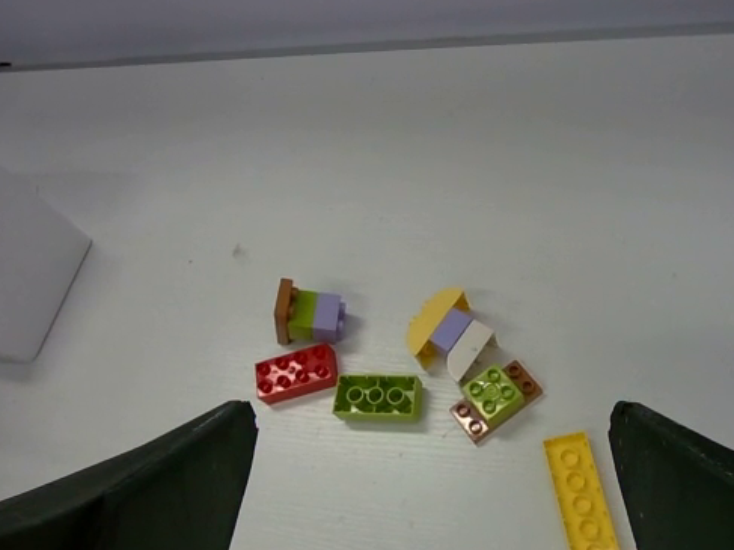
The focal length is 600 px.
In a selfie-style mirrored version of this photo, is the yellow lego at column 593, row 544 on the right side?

no

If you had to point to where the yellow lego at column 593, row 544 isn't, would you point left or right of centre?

left

